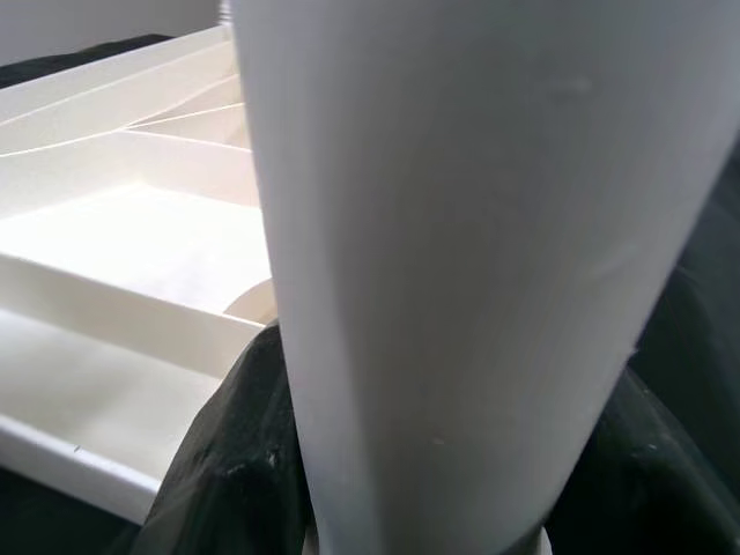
Question: What's the camera depth reading for the point at column 117, row 374 (inches)?
Answer: 7.2 inches

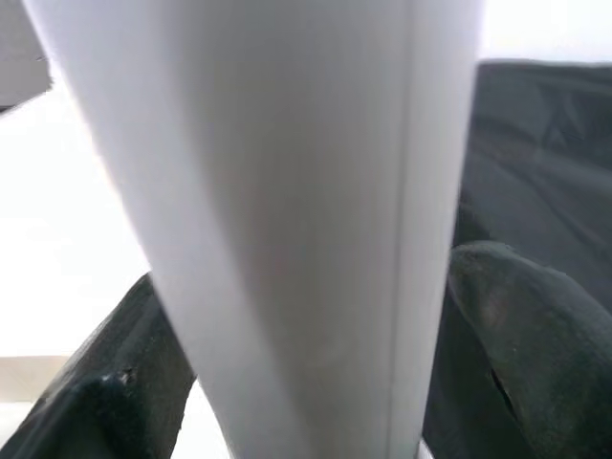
Question: What's the camera depth reading for the point at column 229, row 229 (inches)?
Answer: 2.1 inches

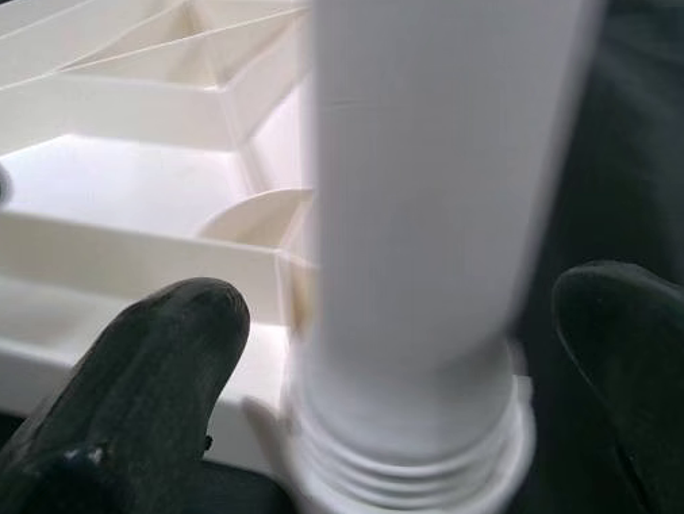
Question: What's the camera depth reading for the point at column 494, row 434 (inches)?
Answer: 4.6 inches

